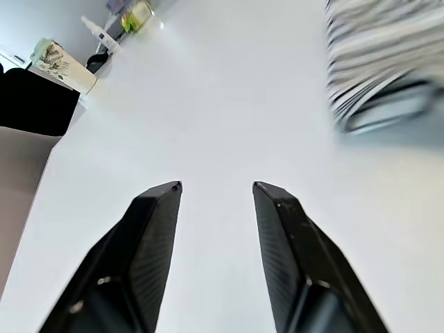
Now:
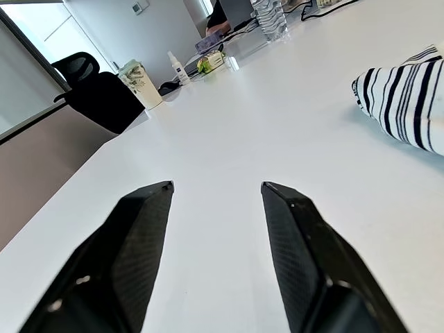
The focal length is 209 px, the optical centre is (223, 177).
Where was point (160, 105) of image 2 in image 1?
[96, 84]
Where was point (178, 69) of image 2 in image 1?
[101, 35]
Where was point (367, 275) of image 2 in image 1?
on the gripper
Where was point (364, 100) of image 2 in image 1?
moved
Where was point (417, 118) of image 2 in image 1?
moved
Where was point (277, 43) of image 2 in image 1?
out of view
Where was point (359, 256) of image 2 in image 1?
on the gripper
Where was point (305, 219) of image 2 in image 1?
on the gripper
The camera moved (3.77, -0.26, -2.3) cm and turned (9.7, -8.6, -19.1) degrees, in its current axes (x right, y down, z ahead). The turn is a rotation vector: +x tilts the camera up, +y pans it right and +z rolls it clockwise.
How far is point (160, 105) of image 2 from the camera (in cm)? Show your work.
Same point in image 1: (96, 84)
Lens distortion: small
Corrected for the turn = (96, 84) rotated by (-9.7, 8.6, 19.1) degrees = (168, 101)
Parallax in x = 168 - 160 = 8 px, too small to triangulate
Estimated depth ≈ 76.2 cm
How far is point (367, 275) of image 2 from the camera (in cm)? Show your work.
Same point in image 1: it moves with the camera, so can't triangulate
Estimated depth ≈ 5.7 cm
